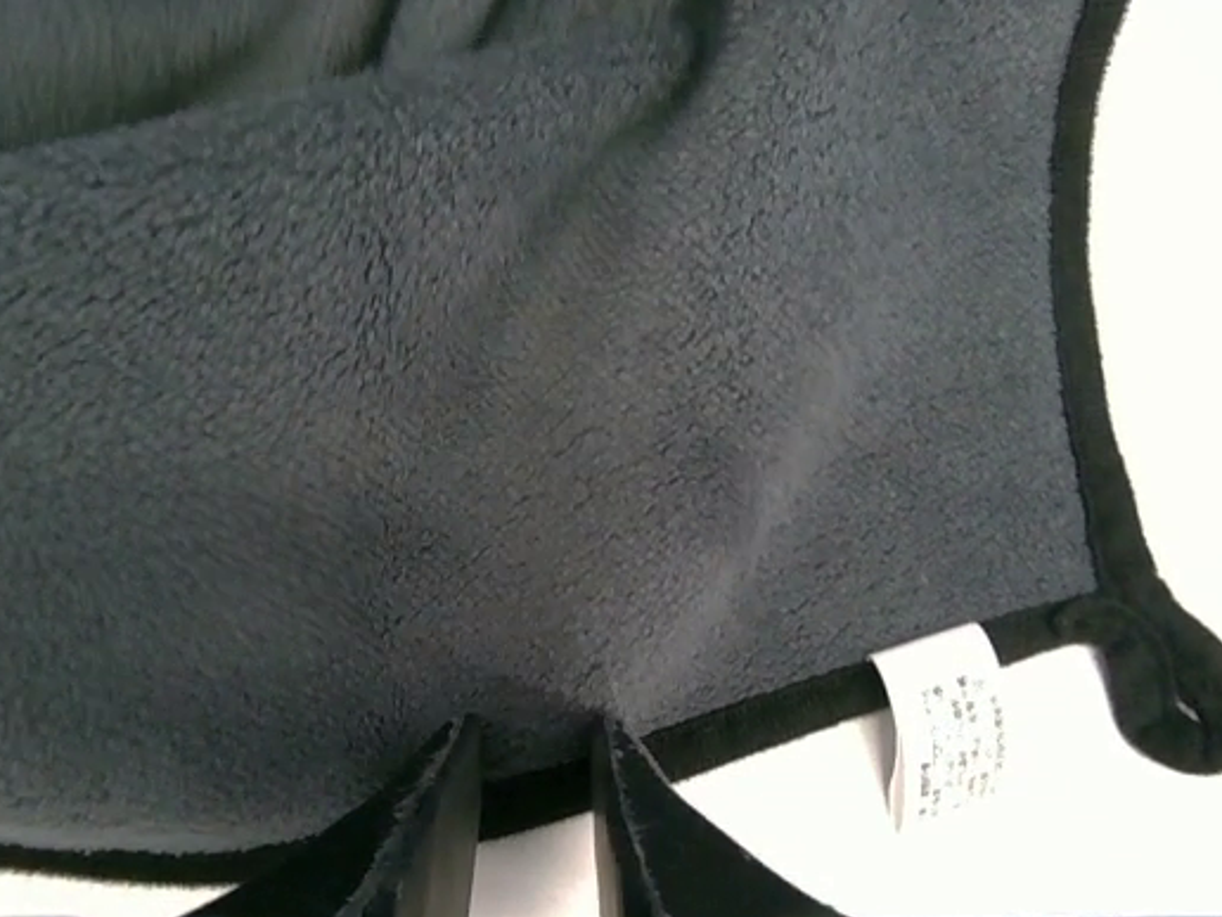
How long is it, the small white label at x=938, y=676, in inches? roughly 1.3 inches
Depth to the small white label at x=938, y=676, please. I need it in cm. roughly 16.0 centimetres
